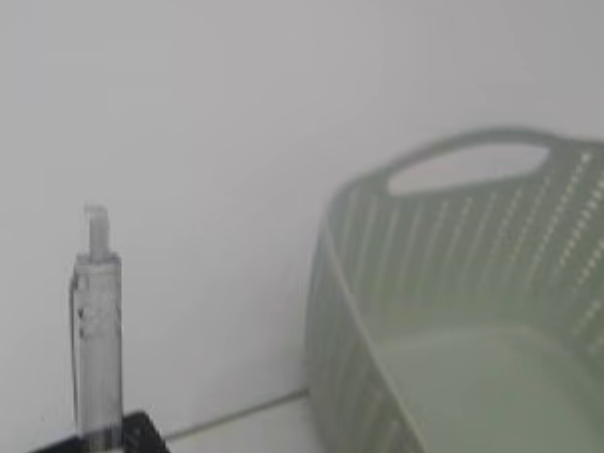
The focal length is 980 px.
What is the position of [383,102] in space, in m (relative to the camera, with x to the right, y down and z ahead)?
(0.042, -0.065, 0.534)

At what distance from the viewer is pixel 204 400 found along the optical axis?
381 mm

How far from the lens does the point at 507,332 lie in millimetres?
437

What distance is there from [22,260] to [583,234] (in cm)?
23.2

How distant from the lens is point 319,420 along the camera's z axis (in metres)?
0.36

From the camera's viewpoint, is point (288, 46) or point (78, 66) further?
point (288, 46)

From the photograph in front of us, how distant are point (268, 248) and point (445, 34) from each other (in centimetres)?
20.9

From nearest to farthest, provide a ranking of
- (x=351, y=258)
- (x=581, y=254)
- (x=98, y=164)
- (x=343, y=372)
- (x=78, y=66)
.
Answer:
(x=343, y=372) < (x=351, y=258) < (x=581, y=254) < (x=98, y=164) < (x=78, y=66)

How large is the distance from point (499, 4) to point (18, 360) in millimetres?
381

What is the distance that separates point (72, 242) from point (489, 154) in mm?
218

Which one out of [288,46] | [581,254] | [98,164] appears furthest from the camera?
[288,46]

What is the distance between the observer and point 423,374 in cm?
41.2

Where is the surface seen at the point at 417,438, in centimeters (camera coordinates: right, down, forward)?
(3.2, 6.0, 28.1)

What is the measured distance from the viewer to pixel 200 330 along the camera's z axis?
0.41 meters

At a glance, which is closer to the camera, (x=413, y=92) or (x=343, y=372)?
(x=343, y=372)

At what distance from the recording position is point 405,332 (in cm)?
42.0

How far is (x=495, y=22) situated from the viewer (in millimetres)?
606

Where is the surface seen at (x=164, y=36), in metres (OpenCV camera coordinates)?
(-0.076, -0.104, 0.542)

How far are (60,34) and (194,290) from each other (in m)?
0.19

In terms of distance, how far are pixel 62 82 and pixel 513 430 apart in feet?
0.90

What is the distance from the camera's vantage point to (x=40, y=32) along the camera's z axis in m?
0.52

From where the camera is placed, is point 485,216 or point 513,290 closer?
point 485,216

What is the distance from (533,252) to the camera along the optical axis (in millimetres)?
423
